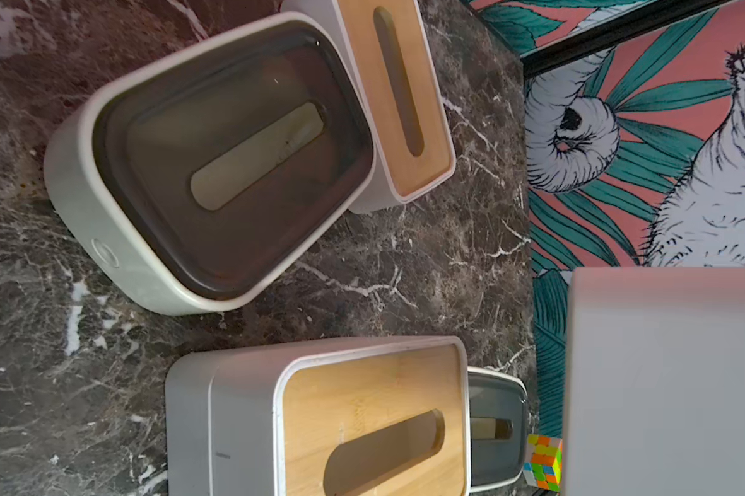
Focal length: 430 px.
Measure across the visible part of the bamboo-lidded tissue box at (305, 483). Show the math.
Real span: about 20.8 cm
Edge pixels: (170, 489), (470, 476)
Span in pixels = sqrt((470 - 170)^2 + (489 - 476)^2) = 300 px
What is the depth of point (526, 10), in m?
0.677
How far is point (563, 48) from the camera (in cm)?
76.3
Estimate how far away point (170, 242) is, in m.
0.211
